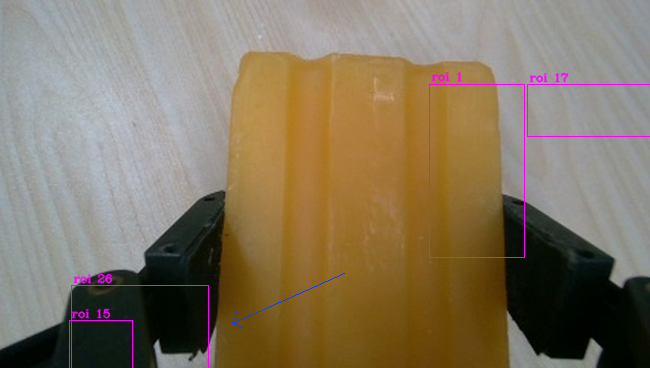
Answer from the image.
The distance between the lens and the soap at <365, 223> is 8 cm.
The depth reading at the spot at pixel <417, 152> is 8 cm.
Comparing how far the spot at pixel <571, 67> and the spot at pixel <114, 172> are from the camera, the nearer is the spot at pixel <114, 172>.
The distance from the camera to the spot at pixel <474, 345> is 8 cm.
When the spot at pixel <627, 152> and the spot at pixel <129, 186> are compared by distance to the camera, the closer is the spot at pixel <129, 186>.
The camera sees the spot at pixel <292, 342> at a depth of 8 cm.
